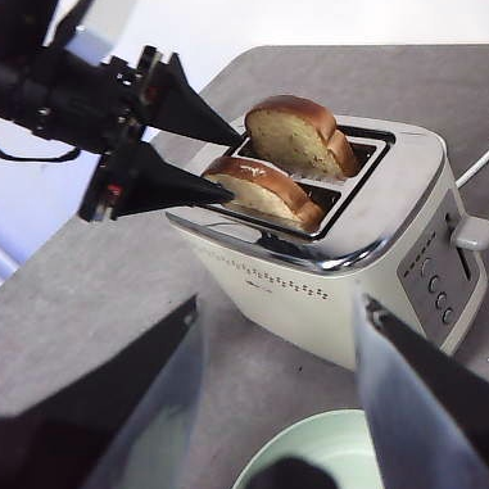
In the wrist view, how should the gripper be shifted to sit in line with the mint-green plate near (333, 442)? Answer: The offset is 4.1 centimetres to the right and 28.4 centimetres down.
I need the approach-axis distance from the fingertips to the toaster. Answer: Around 25.3 centimetres to go.
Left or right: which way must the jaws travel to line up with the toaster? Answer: Looks like right.
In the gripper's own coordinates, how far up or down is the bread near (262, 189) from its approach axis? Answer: The up/down offset of the bread near (262, 189) from the tool axis, in the gripper's own frame, is 7.8 centimetres down.
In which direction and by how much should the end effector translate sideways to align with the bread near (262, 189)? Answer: 1.5 centimetres to the left, roughly.
